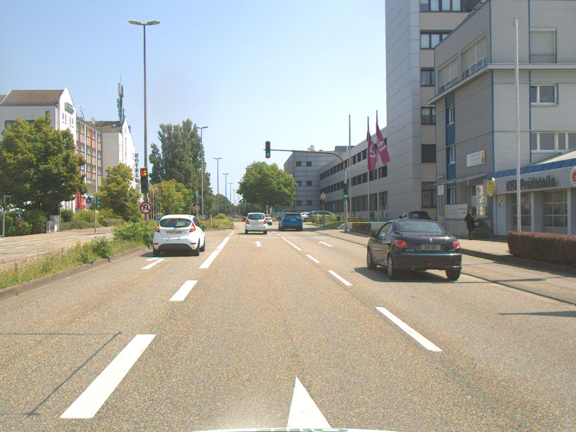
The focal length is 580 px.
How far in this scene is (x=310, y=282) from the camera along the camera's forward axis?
504 inches

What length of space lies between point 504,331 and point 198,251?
1496 cm

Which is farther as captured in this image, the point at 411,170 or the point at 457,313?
the point at 411,170

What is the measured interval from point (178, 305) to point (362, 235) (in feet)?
88.7

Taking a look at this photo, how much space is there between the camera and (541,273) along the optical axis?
1440 centimetres

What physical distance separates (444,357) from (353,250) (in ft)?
58.7

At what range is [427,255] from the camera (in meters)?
12.7

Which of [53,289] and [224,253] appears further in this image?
[224,253]

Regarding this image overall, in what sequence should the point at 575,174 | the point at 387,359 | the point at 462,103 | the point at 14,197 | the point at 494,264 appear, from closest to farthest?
1. the point at 387,359
2. the point at 494,264
3. the point at 575,174
4. the point at 462,103
5. the point at 14,197

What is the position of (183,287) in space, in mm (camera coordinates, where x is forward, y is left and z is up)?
(11888, 2154, -1402)

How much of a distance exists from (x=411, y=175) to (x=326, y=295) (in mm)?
43682

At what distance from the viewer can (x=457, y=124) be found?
42067 millimetres

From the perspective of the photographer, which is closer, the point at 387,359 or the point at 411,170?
the point at 387,359

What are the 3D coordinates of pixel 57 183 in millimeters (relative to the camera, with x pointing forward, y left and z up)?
(54920, 22059, 2942)

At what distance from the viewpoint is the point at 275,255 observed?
829 inches

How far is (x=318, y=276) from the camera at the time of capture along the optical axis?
1412 cm

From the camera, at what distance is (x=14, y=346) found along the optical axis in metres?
6.61

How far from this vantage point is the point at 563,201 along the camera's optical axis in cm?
2939

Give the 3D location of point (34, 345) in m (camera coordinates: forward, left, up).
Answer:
(6.64, 2.93, -1.42)

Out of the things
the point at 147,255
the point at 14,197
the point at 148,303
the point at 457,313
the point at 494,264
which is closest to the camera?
the point at 457,313

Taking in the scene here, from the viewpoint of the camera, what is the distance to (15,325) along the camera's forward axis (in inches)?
313

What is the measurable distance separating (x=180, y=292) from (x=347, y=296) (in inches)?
126

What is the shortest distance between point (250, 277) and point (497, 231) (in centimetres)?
2620
